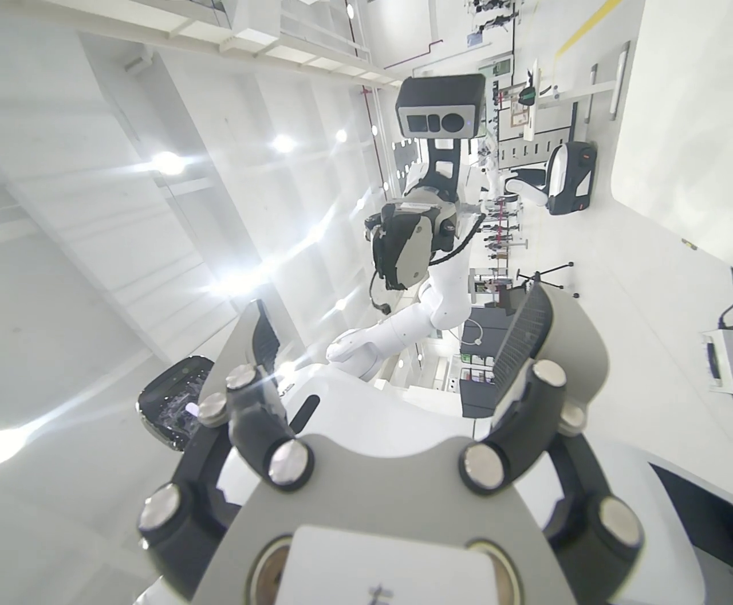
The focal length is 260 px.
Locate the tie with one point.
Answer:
[385,309]

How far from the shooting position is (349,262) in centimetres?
613.0

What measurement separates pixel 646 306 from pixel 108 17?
472.3 cm

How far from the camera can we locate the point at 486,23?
5.271m

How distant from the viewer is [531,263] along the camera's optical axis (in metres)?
4.770

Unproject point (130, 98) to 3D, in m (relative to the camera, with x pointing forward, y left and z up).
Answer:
(2.899, 2.934, 2.102)

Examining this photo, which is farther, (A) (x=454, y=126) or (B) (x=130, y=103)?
(B) (x=130, y=103)

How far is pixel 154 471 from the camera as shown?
2995 millimetres

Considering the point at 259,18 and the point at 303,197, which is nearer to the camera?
the point at 259,18

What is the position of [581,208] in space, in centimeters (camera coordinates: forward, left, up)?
(244.5, -185.1, 71.1)

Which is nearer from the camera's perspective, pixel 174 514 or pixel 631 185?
pixel 174 514

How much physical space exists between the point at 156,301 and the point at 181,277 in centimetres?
36.2

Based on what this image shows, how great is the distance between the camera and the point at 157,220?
2.878m

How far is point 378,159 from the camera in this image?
6.914 metres

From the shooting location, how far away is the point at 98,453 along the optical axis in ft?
8.252

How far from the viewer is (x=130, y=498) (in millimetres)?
2784

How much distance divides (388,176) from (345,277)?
10.686 ft

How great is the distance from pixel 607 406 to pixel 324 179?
18.074 feet
